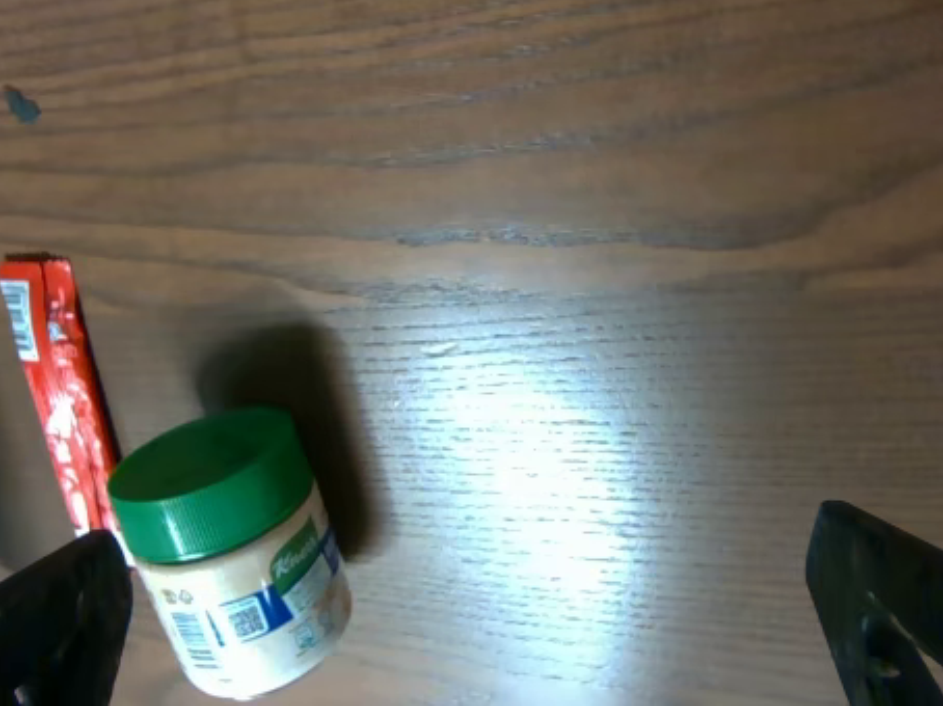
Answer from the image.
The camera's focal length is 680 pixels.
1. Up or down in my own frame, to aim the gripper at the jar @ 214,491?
Down.
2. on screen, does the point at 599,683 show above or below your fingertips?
Below.
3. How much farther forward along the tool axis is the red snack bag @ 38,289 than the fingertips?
177 mm.
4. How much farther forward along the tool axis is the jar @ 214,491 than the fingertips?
99 mm.
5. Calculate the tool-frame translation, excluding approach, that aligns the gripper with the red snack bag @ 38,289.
Left 166 mm, down 25 mm.
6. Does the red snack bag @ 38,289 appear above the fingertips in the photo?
Yes.
